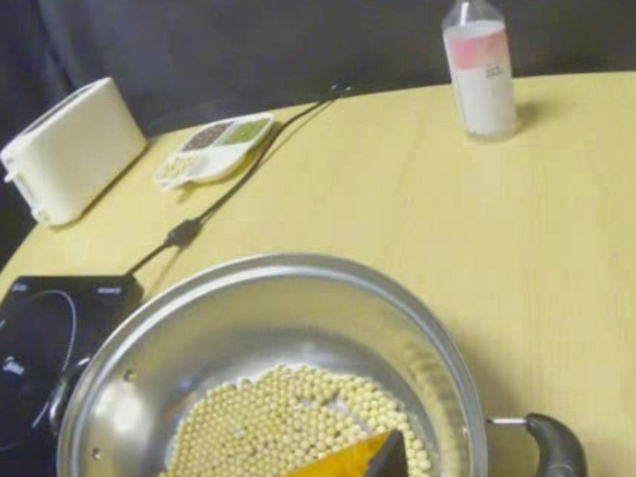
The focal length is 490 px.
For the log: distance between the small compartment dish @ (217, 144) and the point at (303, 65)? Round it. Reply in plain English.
Measured point to point, the small compartment dish @ (217, 144) and the point at (303, 65) are 18 cm apart.

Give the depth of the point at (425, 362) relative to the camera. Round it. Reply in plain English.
The point at (425, 362) appears at a camera distance of 23 cm.

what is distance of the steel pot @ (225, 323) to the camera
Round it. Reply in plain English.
The depth at the steel pot @ (225, 323) is 33 cm.

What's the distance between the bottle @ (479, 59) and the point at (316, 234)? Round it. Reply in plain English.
Measured in 3D, the distance from the bottle @ (479, 59) to the point at (316, 234) is 24 cm.

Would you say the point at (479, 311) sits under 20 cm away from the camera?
no

